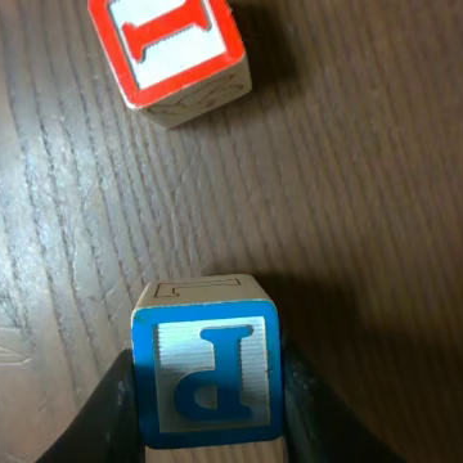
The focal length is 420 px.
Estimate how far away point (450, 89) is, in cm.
11.3
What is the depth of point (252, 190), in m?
0.125
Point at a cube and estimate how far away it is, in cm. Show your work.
Pixel: (205, 319)
Endpoints: (134, 367), (280, 355)
Size in pixels = √((280 - 134)² + (367 - 355)²) = 146 px
Physical size ≈ 2.9 cm
Depth = focal length · physical size / size in pixels = 420 · 2.9 / 146 = 8.3 cm
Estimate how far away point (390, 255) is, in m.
0.119
